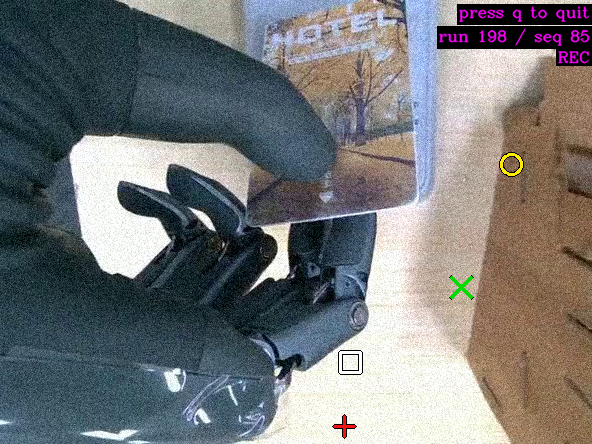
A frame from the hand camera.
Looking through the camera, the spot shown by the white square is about 0.256 m away.
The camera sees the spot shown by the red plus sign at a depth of 0.273 m.
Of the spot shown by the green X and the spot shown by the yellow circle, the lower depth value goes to the spot shown by the yellow circle.
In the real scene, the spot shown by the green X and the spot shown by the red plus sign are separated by 0.128 m, point to point.
